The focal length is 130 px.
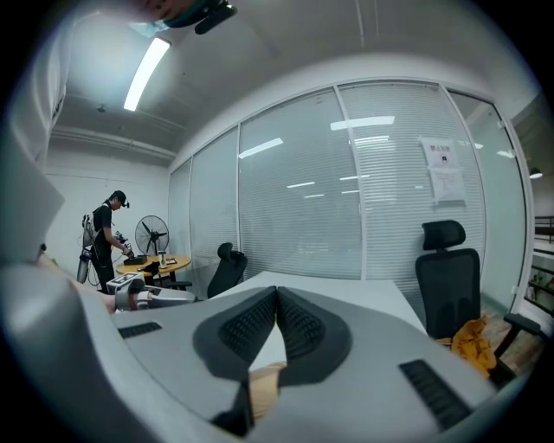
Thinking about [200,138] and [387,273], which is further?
[200,138]

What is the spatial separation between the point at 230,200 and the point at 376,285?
4.778ft

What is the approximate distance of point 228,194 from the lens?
4.501ft

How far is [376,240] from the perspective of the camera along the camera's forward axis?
735 millimetres

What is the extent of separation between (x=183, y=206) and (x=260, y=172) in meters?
1.633

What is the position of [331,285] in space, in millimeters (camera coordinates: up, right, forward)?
(-420, 344, 760)

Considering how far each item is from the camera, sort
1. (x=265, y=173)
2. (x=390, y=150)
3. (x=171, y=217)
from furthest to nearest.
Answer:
(x=171, y=217) > (x=265, y=173) > (x=390, y=150)

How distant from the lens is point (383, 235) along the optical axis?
0.713m

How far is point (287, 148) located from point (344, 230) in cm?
81.6

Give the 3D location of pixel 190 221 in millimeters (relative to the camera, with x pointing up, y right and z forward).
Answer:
(-1, -1342, 1782)

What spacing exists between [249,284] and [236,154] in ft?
4.296

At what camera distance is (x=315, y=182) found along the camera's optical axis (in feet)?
3.066

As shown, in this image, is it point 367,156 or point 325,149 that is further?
point 325,149

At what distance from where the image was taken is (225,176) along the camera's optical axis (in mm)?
1403

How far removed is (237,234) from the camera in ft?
4.207

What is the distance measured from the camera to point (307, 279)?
90.3cm

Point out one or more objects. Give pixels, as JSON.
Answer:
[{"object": "tan packet", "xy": [262, 386]}]

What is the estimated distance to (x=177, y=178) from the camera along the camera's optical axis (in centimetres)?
214.5
